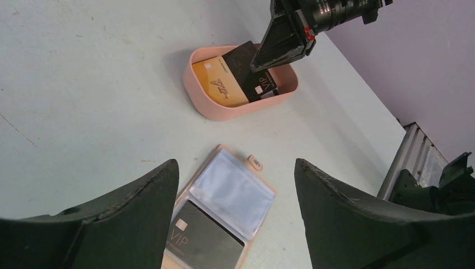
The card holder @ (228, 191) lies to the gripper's left.
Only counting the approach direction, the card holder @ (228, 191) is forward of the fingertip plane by 5.3 cm.
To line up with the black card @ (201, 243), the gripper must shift left.
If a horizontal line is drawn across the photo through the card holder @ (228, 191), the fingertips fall above it.
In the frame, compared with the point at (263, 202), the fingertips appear higher.
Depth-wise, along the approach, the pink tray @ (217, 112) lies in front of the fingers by 14.3 cm.
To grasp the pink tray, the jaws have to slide left.
